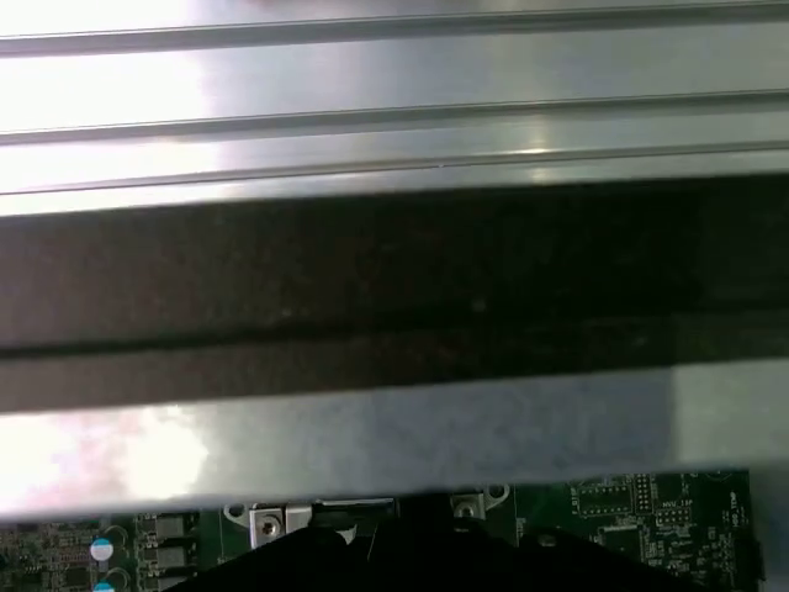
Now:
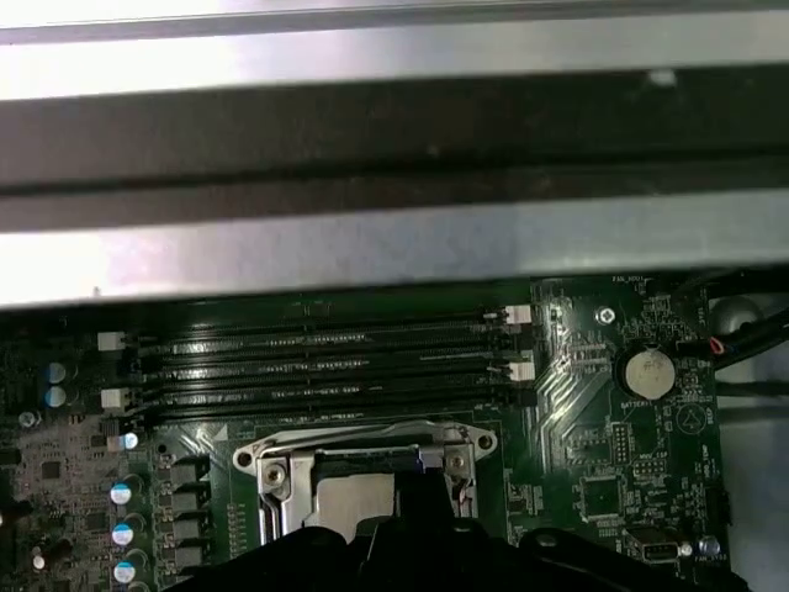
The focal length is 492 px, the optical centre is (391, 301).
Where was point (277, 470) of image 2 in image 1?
[272, 522]
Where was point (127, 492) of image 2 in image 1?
[109, 548]
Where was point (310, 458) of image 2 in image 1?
[307, 509]
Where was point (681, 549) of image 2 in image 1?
out of view
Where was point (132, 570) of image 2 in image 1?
out of view
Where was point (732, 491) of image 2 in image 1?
[761, 539]
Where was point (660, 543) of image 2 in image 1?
out of view
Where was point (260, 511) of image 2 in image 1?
hidden
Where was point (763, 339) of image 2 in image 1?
out of view
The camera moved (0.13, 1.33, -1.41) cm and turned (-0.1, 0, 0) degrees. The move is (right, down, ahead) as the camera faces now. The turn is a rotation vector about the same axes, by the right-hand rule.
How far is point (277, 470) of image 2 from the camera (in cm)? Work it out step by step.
In image 1: (272, 522)
Lens distortion: small
With the camera's turn undone = (272, 522) rotated by (0.1, 0, 0) degrees = (272, 521)
Disparity in y = 521 - 470 = 51 px
Pixels from centre = 521 - 301 = 220 px
Depth = (focal length * move down - pixels from centre * move ahead) / disparity = (492 * 1.33 - 220 * (-1.41)) / 51 = (654.36 - (-310.2)) / 51 = 964.56 / 51 = 18.9 cm
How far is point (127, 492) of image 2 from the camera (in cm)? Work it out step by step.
In image 1: (109, 548)
Lens distortion: small
With the camera's turn undone = (109, 548) rotated by (0.1, 0, 0) degrees = (109, 547)
Disparity in y = 547 - 492 = 55 px
Pixels from centre = 547 - 301 = 246 px
Depth = (focal length * move down - pixels from centre * move ahead) / disparity = (492 * 1.33 - 246 * (-1.41)) / 55 = (654.36 - (-346.86)) / 55 = 1001.22 / 55 = 18.2 cm
